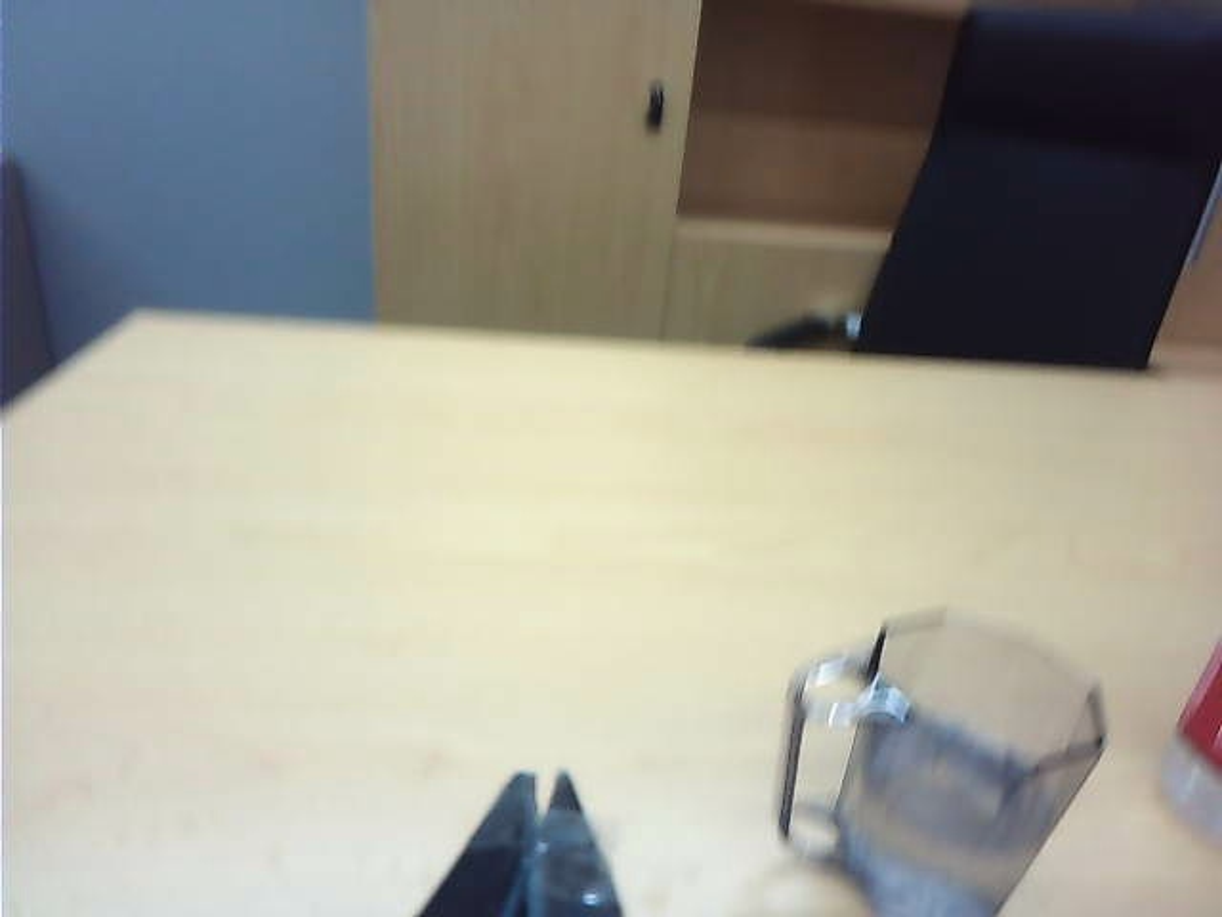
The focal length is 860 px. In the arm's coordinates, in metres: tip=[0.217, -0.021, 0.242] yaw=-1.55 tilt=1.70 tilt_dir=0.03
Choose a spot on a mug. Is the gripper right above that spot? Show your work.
Mug: at (951, 765)
Going straight down, the gripper lands: below the image
Offset right in the image ≈ 0.126 m
Offset up in the image ≈ 0.162 m
Image right, in the arm's axes = (cos(yaw), sin(yaw)) = (cos(-1.55), sin(-1.55)) = (0.021, -1.000)
Image up, in the arm's axes = (-sin(yaw), cos(yaw)) = (1.000, 0.021)
Move = offset right × image right + offset up × image up = 0.126 × (0.021, -1.000) + 0.162 × (1.000, 0.021) = (0.165, -0.123) m
Goal = tip + move = (0.217, -0.021) + (0.165, -0.123) = (0.382, -0.144) m
Distance to move = √(0.165² + (-0.123)²) = 0.206 m
Lined up (within 0.02 m)? 0.206 ≥ 0.02, so no
